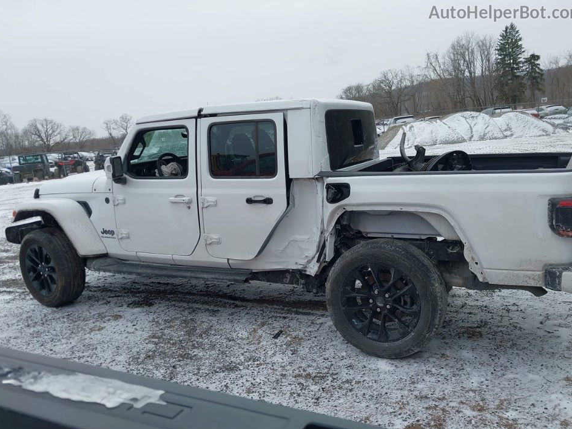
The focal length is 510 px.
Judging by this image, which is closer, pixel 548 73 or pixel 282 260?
pixel 282 260

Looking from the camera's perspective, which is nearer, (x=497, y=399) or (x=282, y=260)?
(x=497, y=399)

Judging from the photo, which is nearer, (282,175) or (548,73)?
(282,175)

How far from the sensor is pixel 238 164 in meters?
4.57

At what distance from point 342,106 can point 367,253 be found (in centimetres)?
153

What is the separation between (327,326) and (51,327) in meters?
2.77

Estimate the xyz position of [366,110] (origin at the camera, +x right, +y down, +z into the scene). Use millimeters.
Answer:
(867, -1121, 5404)

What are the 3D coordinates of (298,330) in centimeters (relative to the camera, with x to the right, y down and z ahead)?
(11, 106, 461)

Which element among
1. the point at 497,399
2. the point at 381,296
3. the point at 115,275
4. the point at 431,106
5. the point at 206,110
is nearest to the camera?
the point at 497,399

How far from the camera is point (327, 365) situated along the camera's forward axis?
155 inches

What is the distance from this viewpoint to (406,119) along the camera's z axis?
46.9 metres

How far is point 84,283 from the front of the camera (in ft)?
18.6

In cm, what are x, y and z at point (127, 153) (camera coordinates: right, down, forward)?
(-162, -62, 519)

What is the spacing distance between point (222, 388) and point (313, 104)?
7.80 ft

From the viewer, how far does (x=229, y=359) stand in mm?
4133

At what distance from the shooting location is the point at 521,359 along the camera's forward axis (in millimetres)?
3793

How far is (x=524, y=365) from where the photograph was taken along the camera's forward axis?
146 inches

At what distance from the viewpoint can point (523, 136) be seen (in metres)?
26.3

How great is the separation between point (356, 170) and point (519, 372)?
2160mm

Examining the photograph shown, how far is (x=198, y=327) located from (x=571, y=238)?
325 cm

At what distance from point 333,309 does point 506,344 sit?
143cm

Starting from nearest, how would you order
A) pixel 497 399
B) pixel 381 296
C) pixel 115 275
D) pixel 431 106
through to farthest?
pixel 497 399 < pixel 381 296 < pixel 115 275 < pixel 431 106

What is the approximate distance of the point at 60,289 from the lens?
5.40 m
